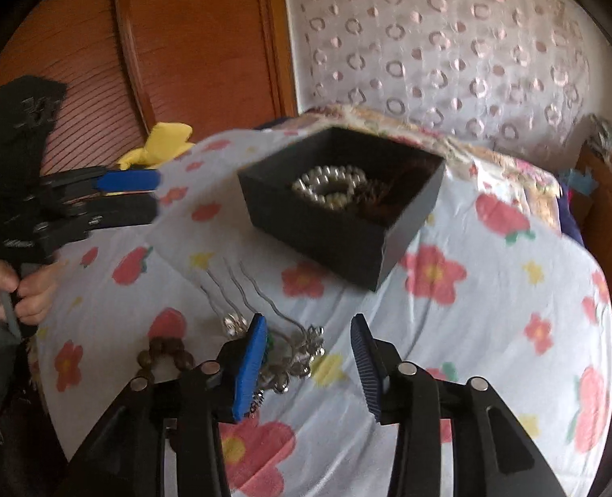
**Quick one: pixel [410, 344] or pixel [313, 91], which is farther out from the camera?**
pixel [313, 91]

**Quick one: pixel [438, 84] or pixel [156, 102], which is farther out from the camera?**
pixel [438, 84]

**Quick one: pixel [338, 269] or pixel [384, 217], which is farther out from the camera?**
pixel [384, 217]

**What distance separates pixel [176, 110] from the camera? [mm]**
723 mm

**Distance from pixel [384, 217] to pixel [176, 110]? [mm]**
901 mm

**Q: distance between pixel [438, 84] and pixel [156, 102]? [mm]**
1762 mm

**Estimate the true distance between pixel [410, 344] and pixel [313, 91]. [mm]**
2290 mm

